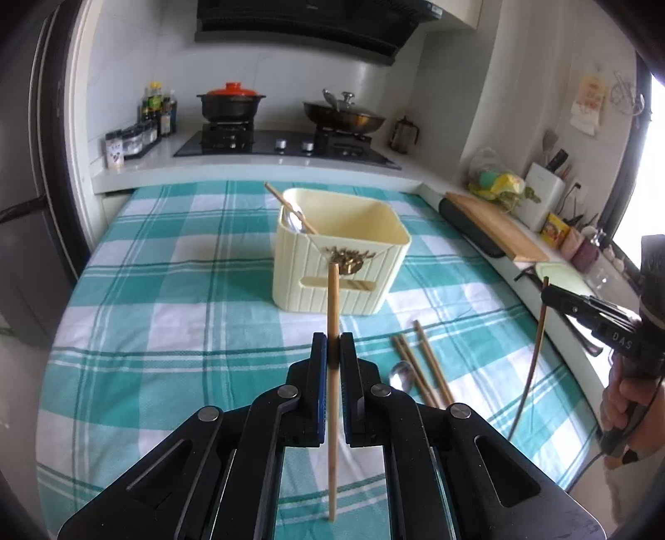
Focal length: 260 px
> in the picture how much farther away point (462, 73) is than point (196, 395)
485 mm
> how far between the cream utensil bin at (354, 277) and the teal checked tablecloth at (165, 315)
255 mm
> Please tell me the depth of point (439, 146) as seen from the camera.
951 mm
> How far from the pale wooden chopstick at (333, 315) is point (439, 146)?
1112 mm
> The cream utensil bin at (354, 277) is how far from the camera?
313 mm
